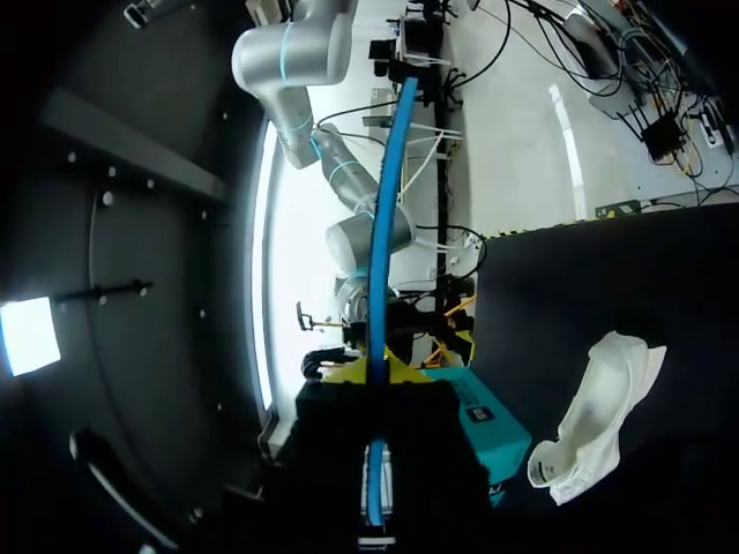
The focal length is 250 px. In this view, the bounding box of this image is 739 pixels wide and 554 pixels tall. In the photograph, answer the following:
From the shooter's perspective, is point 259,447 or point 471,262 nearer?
point 471,262

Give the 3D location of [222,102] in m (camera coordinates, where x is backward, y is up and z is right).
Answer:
(-2.365, 2.474, -2.227)

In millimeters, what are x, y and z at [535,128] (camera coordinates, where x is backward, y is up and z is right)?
(-1183, 982, 1100)

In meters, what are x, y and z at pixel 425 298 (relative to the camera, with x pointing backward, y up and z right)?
(-3.244, -0.363, 0.686)

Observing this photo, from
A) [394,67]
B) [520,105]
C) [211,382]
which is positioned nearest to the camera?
[520,105]

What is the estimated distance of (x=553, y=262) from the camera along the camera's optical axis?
1.185ft

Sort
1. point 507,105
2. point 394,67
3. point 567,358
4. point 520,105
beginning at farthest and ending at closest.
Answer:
1. point 394,67
2. point 507,105
3. point 520,105
4. point 567,358

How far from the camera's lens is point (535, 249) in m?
0.42

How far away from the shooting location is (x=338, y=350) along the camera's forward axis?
8.598 ft

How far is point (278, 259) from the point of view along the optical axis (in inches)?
120.07

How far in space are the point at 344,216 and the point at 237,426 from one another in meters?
3.69

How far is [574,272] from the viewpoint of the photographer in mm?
303

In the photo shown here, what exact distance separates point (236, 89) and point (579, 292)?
173.75 inches

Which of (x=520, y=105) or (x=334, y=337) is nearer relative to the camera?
(x=520, y=105)

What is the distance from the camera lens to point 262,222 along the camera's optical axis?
9.263ft

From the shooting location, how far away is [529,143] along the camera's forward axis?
129.0cm

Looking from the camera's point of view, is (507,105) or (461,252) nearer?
(507,105)

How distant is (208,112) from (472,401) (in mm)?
3914

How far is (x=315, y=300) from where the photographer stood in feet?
10.17

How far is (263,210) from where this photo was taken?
2810 mm

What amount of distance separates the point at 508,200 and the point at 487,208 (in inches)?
14.46

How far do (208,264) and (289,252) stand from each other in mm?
1192

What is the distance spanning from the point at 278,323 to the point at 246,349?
600 millimetres
